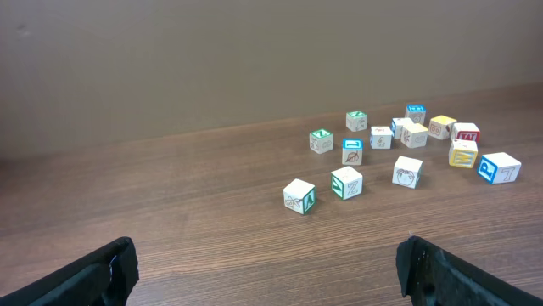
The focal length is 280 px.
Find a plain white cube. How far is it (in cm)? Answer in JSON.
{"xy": [408, 166], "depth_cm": 37.3}
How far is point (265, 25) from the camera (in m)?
0.537
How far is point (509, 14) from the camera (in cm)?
57.1
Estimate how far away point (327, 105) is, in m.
0.636
